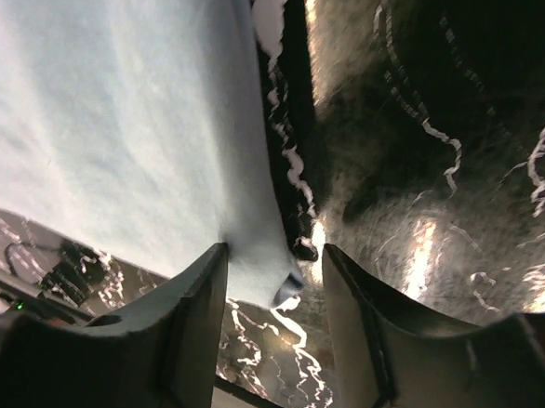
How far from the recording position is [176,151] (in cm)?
13.2

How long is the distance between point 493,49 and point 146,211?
0.463 feet

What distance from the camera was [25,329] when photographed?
3.7 centimetres

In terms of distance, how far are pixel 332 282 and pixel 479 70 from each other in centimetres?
7.7

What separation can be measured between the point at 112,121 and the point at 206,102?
52mm

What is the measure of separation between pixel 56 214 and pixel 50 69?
10.4 cm

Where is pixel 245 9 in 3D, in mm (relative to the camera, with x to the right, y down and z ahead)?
(-8, -56, 104)

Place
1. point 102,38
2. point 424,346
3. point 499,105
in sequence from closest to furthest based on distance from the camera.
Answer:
point 424,346 → point 499,105 → point 102,38

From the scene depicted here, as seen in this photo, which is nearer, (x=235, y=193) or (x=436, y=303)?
(x=235, y=193)

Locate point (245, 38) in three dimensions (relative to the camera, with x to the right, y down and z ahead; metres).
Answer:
(-0.008, -0.048, 0.106)

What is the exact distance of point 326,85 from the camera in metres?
0.113

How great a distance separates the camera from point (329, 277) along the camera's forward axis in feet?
0.429

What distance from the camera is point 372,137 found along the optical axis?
0.118 meters

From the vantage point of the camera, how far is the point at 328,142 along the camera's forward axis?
0.417 ft

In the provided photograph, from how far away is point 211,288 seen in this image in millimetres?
113

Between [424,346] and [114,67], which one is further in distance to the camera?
[114,67]

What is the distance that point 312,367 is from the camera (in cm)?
26.2

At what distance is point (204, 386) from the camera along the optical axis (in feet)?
0.342

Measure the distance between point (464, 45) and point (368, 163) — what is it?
0.153 feet

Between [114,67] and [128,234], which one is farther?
[128,234]

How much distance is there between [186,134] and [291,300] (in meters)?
0.125

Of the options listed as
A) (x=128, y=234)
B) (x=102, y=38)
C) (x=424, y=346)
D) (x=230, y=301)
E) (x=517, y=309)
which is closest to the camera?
(x=424, y=346)

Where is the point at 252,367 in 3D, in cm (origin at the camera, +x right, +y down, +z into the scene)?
(-1.8, 14.4, 32.1)
